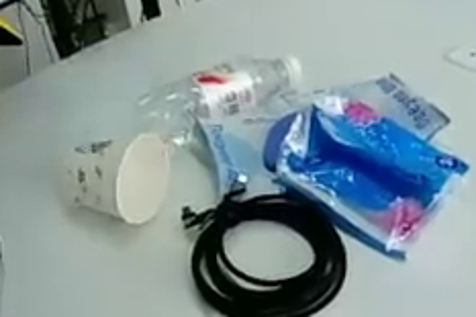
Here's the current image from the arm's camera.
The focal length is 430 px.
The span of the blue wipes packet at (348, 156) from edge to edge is 14 centimetres.
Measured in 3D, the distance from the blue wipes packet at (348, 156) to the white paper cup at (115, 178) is 18 centimetres.
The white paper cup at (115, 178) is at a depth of 31 centimetres.
